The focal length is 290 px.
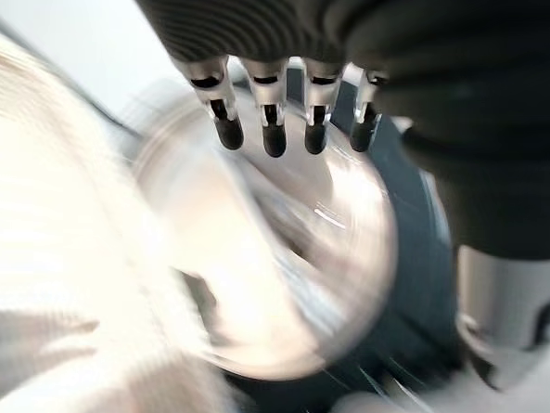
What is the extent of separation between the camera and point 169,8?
0.07m

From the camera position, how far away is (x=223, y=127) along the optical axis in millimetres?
151

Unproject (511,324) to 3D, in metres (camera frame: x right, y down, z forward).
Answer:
(0.062, 0.031, 0.074)

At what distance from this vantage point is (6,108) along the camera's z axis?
26.1 cm

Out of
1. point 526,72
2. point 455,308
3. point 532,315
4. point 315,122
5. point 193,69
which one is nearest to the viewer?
point 526,72

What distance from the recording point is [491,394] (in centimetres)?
20.0

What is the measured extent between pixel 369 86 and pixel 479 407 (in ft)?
0.78

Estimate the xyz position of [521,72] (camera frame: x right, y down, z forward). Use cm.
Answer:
(4.0, -2.1, 4.8)

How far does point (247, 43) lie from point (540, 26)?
0.06 metres

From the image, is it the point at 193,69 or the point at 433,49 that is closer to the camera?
the point at 433,49

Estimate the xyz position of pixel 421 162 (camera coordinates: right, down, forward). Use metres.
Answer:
(0.034, -0.010, 0.069)

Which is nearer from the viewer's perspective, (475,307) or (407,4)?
(407,4)

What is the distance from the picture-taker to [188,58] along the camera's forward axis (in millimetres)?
87

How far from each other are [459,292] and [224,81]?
113 mm

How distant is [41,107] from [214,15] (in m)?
0.29

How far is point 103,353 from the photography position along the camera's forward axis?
0.669 ft

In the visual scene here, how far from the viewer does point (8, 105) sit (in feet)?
0.86

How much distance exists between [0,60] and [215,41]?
0.29 meters

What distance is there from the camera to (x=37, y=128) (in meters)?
0.27

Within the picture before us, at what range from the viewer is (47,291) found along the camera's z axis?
0.687ft

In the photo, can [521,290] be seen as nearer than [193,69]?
Yes

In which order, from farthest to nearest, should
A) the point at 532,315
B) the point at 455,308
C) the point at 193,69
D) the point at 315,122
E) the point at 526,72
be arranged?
the point at 455,308 → the point at 315,122 → the point at 193,69 → the point at 532,315 → the point at 526,72

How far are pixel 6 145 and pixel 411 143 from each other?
1.042ft
